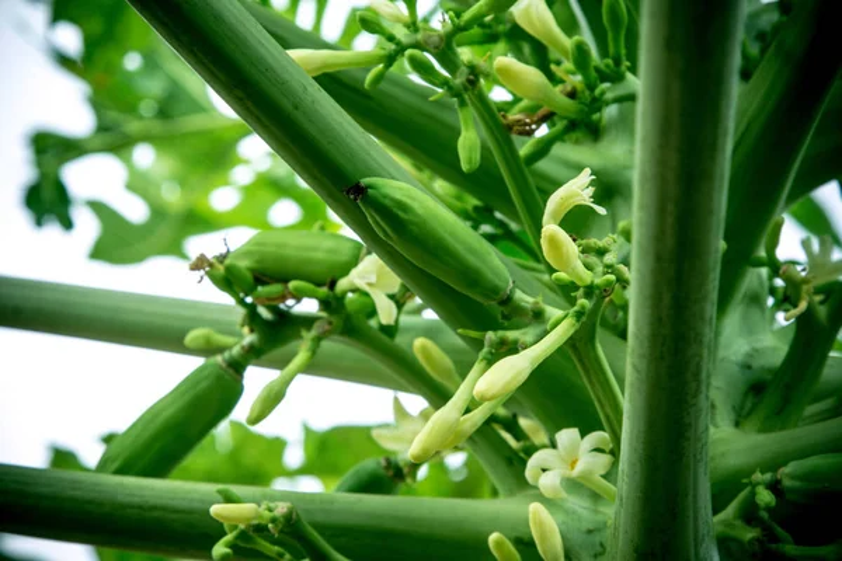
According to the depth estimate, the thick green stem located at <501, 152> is 0.69 meters from the camera.
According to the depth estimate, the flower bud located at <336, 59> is 0.72 meters from the camera.
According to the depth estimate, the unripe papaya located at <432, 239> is 0.62 meters from the camera.
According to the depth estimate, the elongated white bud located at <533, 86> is 0.72 meters from the camera.
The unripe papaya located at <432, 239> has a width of 0.02 meters.
